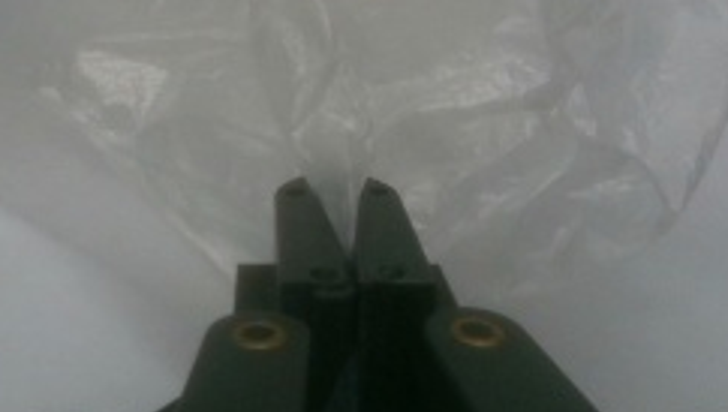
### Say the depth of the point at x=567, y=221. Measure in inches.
6.9 in

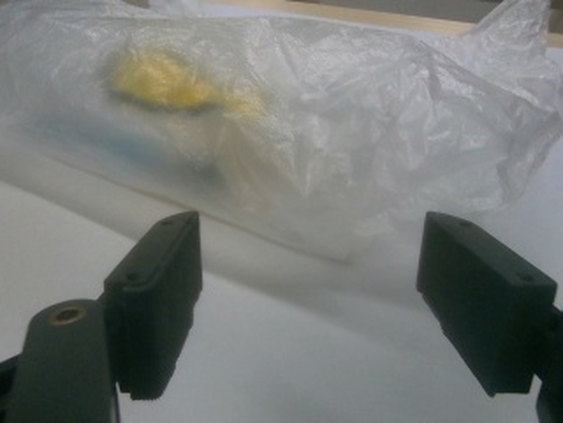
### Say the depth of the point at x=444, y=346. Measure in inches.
6.8 in

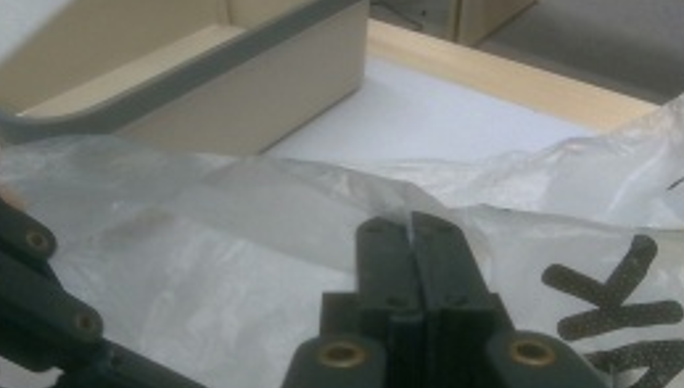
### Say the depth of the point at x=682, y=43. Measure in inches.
76.7 in

